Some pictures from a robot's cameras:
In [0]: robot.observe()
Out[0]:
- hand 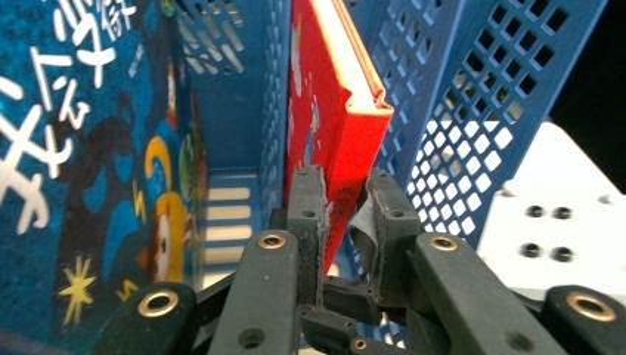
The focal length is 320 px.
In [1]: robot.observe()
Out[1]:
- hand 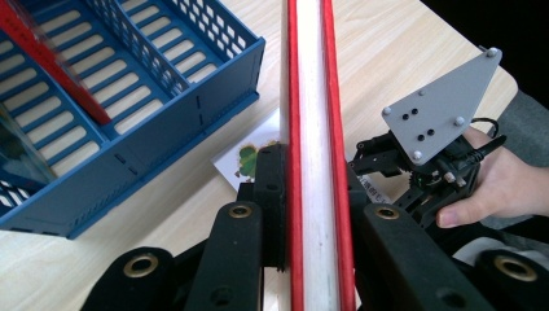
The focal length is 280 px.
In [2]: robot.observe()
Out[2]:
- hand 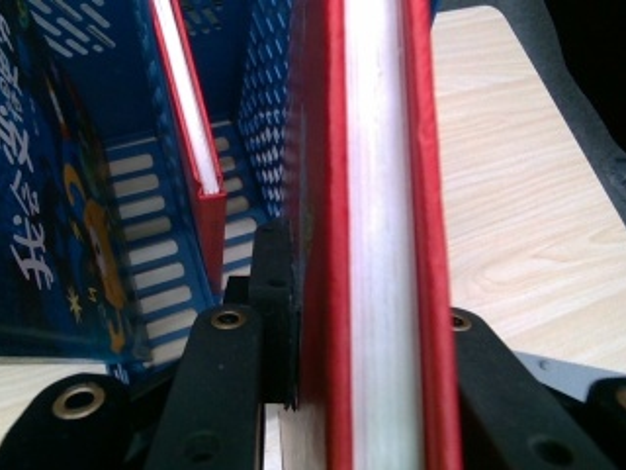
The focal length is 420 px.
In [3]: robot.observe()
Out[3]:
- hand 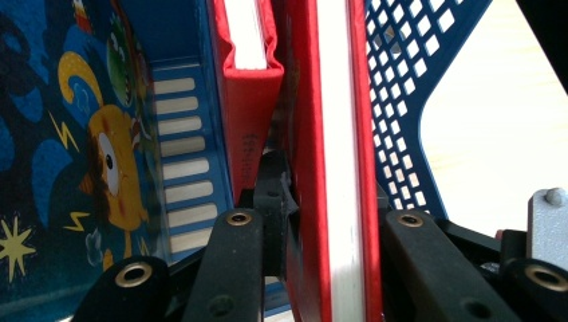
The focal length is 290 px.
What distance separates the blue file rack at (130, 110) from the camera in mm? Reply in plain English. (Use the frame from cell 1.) Maybe 316 mm.
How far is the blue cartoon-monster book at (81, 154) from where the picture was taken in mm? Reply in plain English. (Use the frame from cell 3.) About 132 mm from the camera.
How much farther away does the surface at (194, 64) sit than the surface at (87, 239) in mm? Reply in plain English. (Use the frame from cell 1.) Depth difference is 85 mm.
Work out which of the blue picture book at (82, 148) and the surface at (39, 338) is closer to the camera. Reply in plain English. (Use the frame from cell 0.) The surface at (39, 338) is closer to the camera.
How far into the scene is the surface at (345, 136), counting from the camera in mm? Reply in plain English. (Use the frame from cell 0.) About 90 mm from the camera.
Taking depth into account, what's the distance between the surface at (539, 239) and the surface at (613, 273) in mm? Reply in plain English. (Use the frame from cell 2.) 96 mm or so.
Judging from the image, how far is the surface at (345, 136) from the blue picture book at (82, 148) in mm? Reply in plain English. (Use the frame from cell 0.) roughly 79 mm
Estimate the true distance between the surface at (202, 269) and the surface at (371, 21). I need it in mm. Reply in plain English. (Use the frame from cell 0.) Somewhere around 249 mm.
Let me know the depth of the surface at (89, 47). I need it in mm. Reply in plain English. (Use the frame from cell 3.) The surface at (89, 47) sits about 159 mm away.
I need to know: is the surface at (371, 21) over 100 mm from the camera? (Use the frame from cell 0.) Yes.
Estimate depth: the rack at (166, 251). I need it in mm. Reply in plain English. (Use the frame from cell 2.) The rack at (166, 251) sits about 401 mm away.
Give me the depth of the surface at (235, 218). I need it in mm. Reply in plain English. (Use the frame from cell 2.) It's roughly 427 mm from the lens.
